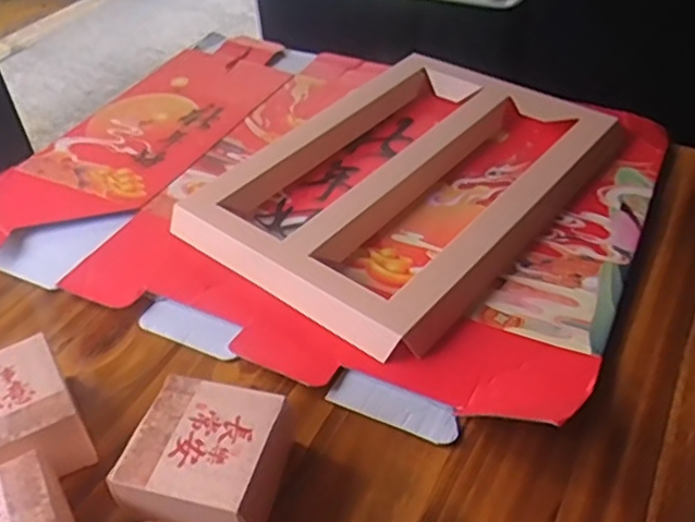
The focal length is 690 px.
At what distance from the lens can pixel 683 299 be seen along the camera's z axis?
57.2cm

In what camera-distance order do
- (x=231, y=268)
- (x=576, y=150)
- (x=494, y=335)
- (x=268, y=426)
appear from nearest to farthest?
(x=268, y=426) → (x=494, y=335) → (x=231, y=268) → (x=576, y=150)

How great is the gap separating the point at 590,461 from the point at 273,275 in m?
0.29

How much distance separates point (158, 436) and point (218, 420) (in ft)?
0.13

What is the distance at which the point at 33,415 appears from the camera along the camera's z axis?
1.490 feet

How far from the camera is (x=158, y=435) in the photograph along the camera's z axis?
1.437ft

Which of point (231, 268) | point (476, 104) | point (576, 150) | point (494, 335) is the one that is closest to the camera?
point (494, 335)

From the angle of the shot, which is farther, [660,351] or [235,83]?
[235,83]

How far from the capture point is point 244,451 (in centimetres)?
42.6

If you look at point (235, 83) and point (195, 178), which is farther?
point (235, 83)

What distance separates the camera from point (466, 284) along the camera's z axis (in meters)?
0.59

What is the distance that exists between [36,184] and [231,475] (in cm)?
45.9

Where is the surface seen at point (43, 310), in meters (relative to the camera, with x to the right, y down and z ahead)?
(-0.262, 0.042, 0.590)

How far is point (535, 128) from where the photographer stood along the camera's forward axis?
0.76m

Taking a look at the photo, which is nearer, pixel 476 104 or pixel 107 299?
pixel 107 299

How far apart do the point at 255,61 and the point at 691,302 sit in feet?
2.10

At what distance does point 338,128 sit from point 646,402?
0.45 m

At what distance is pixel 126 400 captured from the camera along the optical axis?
0.52 m

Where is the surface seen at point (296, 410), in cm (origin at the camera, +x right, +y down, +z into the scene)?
(-3.8, 11.1, 50.8)

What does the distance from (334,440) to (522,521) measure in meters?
0.14

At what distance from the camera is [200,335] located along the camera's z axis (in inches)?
22.32

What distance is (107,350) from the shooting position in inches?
22.42

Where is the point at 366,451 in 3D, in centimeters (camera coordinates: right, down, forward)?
(1.3, 13.4, 48.1)
